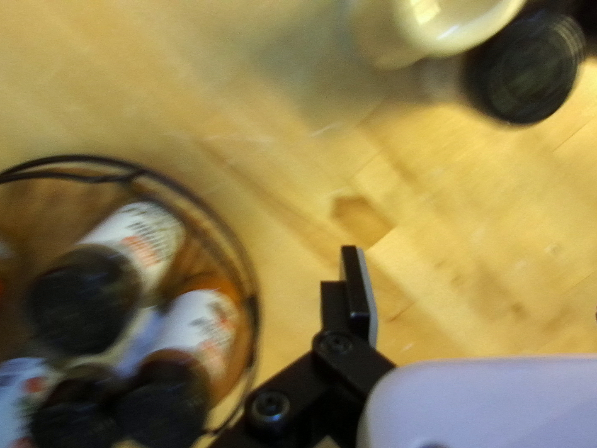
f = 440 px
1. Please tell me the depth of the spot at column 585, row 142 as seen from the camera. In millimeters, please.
297 millimeters
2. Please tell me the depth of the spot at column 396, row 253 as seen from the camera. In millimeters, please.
325 millimeters
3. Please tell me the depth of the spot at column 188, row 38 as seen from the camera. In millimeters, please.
272 millimeters
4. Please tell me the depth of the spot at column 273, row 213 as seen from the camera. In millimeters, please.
312 millimeters
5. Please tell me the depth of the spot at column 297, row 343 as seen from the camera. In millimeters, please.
352 millimeters
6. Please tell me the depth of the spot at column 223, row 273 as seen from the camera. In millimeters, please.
300 millimeters
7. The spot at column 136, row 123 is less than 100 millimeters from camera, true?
no
